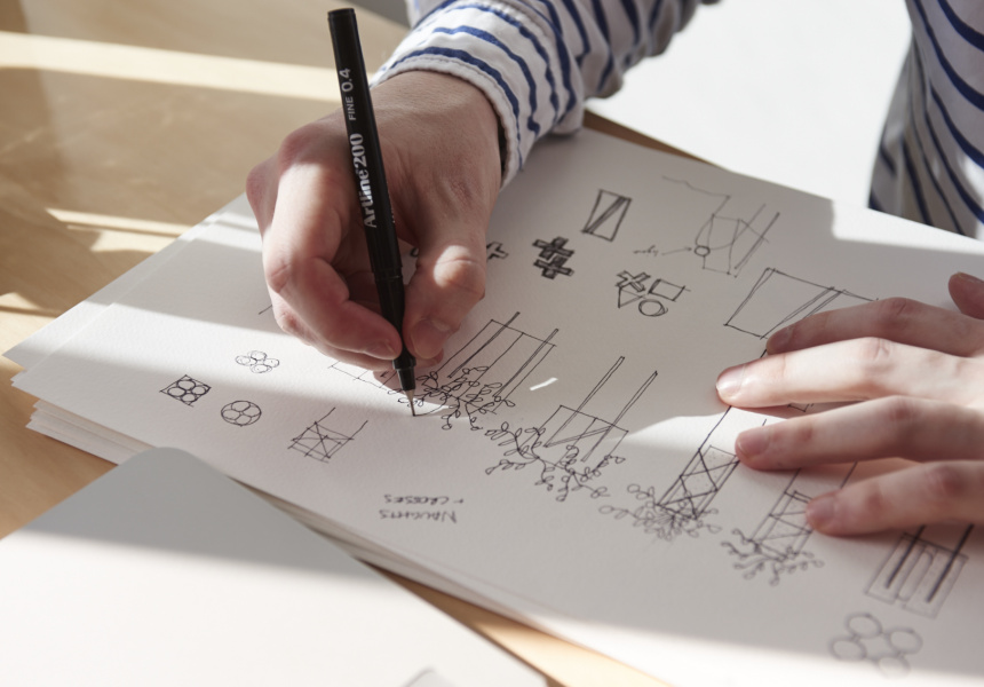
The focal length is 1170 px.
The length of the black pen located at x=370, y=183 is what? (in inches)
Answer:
5.2 inches.
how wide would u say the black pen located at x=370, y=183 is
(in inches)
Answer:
0.4 inches.
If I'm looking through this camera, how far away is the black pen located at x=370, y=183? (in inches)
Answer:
14.9 inches.
